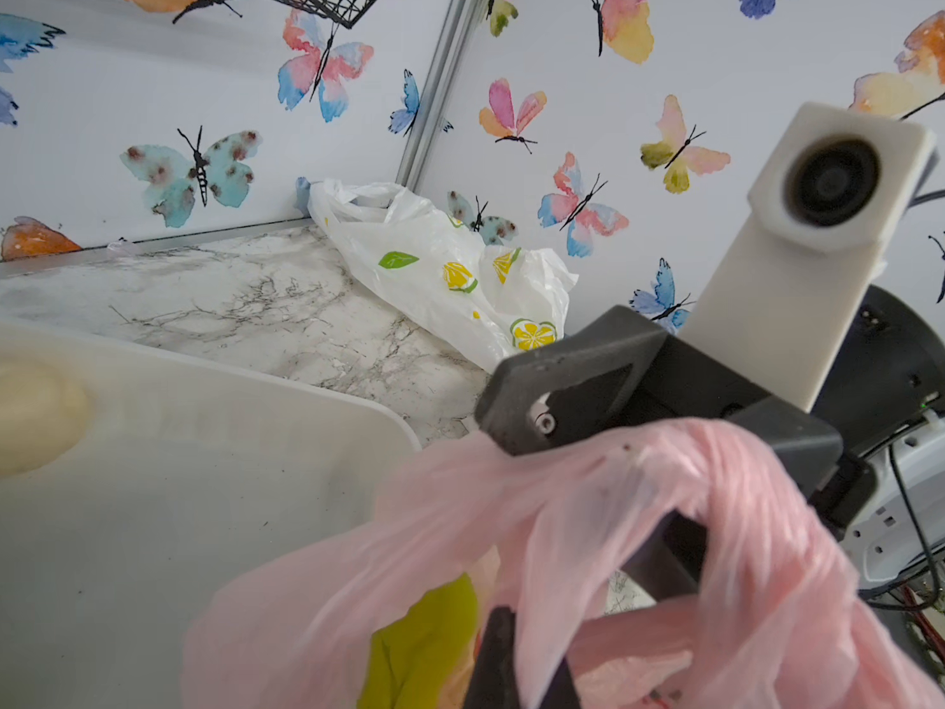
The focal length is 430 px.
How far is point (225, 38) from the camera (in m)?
0.43
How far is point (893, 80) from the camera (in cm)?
53.0
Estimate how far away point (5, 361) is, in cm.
25.2
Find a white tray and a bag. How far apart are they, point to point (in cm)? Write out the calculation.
White tray: pixel (60, 568), depth ≈ 25.4 cm
Bag: pixel (484, 295), depth ≈ 58.0 cm
Gap across the image ≈ 31.6 cm
Depth gap = 58.0 - 25.4 = 32.6 cm
Distance = sqrt(gap across the image^2 + depth gap^2) = sqrt(31.6^2 + 32.6^2) = 45.4 cm
